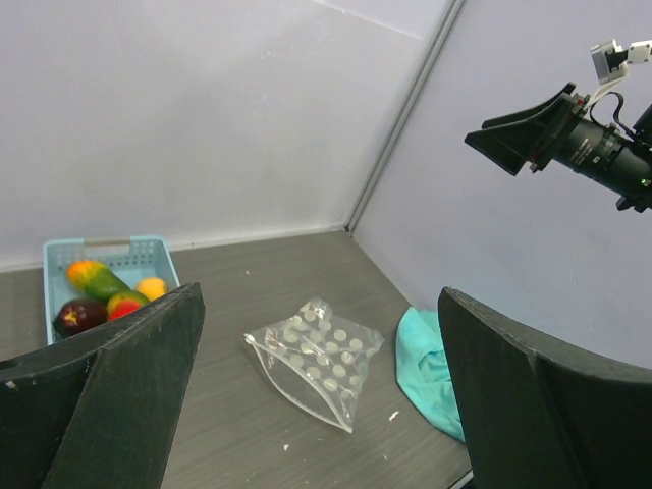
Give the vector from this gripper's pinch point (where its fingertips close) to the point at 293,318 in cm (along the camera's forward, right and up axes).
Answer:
(74.9, -7.1, -14.5)

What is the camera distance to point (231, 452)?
631mm

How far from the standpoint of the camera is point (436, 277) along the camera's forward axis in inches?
42.65

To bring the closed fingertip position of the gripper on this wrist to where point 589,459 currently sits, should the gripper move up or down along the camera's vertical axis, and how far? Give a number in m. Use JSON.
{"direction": "down", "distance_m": 0.020}

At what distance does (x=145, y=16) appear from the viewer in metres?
0.62

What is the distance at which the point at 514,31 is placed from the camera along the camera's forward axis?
84.6 centimetres

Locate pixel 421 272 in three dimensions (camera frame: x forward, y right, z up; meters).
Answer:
(1.120, 0.266, -0.073)

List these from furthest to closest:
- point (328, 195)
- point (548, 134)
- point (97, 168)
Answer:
1. point (328, 195)
2. point (97, 168)
3. point (548, 134)

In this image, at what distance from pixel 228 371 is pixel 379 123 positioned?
0.74 m

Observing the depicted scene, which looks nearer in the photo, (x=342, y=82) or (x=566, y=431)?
(x=566, y=431)

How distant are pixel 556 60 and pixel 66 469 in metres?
0.97

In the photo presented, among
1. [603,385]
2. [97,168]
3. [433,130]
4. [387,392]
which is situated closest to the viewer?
[603,385]

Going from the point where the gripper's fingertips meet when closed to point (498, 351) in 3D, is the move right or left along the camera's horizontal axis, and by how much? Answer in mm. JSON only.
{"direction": "right", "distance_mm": 44}

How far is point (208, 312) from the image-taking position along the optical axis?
0.83 m

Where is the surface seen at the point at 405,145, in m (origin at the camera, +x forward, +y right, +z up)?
(1.104, 0.220, 0.280)

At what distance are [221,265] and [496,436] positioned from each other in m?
0.90

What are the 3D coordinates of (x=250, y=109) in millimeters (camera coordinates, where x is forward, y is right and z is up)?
(837, -160, 287)

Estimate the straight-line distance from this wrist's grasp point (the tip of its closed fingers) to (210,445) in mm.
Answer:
592

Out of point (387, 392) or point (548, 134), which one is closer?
point (548, 134)

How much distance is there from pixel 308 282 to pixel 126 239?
42.8cm

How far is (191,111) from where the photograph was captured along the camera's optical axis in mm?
768

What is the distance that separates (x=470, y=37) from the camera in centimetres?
92.5

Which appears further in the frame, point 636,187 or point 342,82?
point 342,82

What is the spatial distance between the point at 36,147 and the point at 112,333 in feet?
2.41

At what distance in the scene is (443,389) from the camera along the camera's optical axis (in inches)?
34.17

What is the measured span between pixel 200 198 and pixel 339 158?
1.279 feet

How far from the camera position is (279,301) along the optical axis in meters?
0.93
